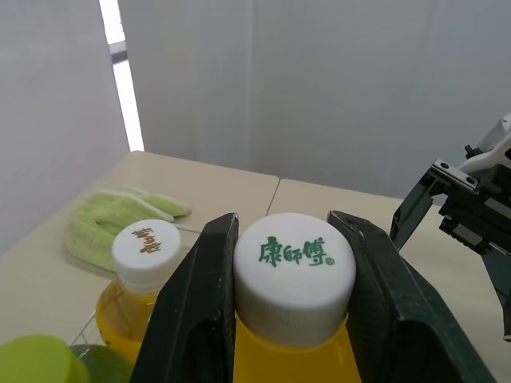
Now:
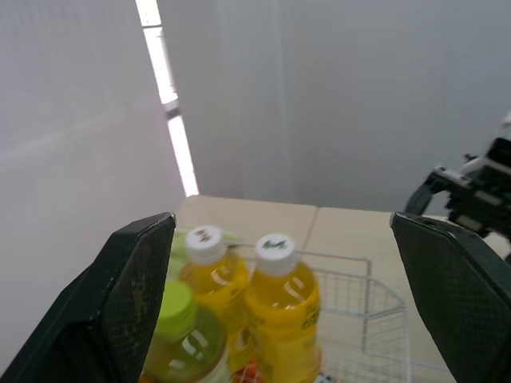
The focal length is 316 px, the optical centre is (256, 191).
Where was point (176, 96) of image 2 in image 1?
[124, 37]
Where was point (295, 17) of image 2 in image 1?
out of view
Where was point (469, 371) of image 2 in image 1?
on the gripper
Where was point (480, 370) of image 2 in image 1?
on the gripper
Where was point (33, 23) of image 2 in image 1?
out of view
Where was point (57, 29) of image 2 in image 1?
out of view
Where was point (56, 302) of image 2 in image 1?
on the gripper
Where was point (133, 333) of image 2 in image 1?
on the gripper
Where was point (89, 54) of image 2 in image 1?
out of view
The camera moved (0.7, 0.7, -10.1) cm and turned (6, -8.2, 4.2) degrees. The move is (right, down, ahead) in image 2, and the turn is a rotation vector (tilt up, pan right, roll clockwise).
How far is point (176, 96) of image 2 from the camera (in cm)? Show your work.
Match in image 1: (124, 37)
Lens distortion: small
Without the rotation = (124, 37) rotated by (-6, 8.2, -4.2) degrees = (170, 90)
Shift in x = 170 - 176 = -6 px, too small to triangulate
Depth by eye ≈ 93.8 cm
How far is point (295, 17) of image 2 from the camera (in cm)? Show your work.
Match in image 1: out of view, so can't triangulate
Depth by eye ≈ 87.2 cm
